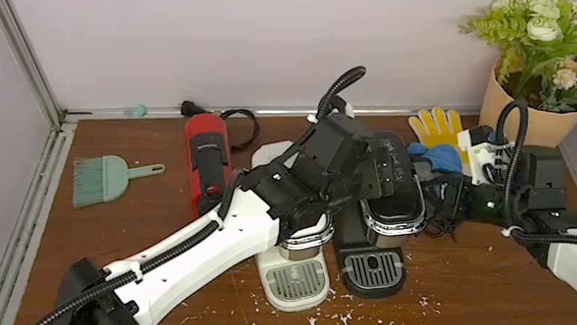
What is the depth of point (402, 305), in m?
0.928
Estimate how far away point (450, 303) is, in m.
0.932
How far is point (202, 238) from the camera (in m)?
0.517
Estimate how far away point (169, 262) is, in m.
0.495
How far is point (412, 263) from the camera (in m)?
0.980
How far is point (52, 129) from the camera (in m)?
1.272
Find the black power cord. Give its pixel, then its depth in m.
(187, 108), 1.242 m
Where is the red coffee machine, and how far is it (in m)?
(209, 144), 0.913 m
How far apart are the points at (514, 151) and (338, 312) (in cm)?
41.5
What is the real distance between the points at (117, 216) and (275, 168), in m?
0.586
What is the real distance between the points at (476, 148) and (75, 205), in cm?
78.0
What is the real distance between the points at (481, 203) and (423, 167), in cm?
11.0
